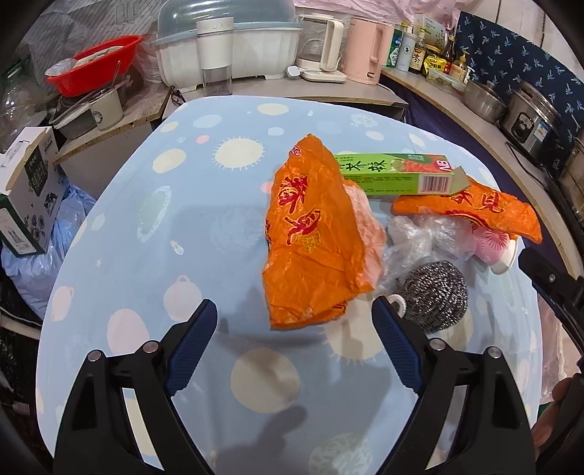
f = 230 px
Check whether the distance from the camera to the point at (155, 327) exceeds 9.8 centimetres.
Yes.

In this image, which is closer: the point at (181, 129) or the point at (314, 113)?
The point at (181, 129).

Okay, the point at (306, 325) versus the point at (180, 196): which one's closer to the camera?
The point at (306, 325).

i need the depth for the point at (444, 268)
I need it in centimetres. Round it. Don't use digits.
Fourteen centimetres.

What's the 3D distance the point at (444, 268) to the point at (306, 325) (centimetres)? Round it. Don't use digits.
Eleven centimetres.

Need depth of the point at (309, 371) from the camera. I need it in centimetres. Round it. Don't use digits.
Fourteen centimetres.

